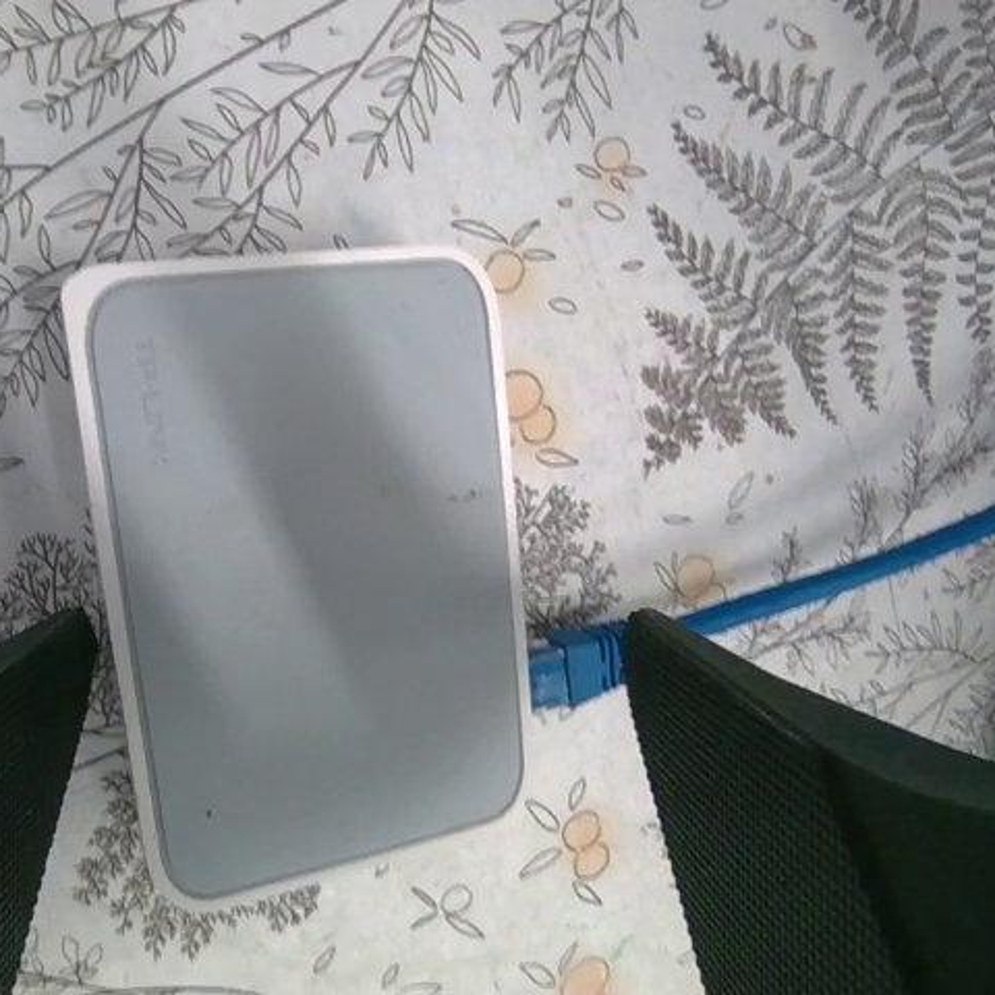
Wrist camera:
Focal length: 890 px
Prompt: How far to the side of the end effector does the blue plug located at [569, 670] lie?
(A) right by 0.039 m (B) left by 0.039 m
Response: A

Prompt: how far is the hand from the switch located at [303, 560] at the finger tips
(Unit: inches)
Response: 0.6 in

